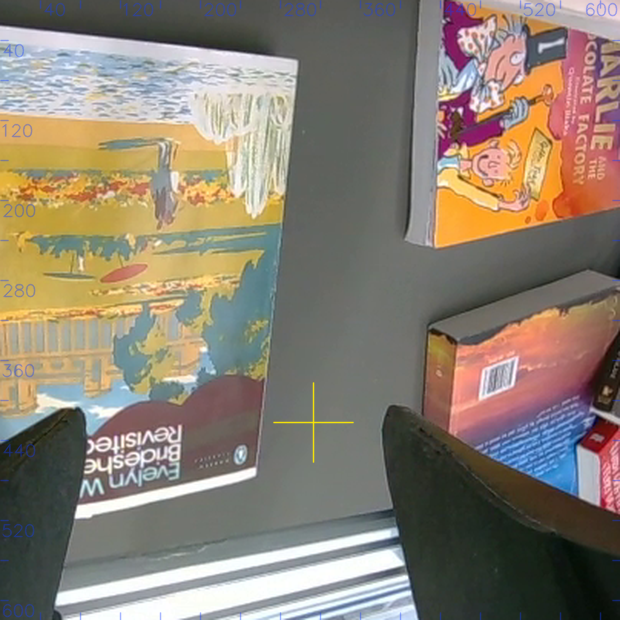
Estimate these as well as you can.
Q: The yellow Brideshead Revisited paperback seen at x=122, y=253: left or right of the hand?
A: left
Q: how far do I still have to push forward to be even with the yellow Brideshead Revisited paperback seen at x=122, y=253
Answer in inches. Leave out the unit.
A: 3.7
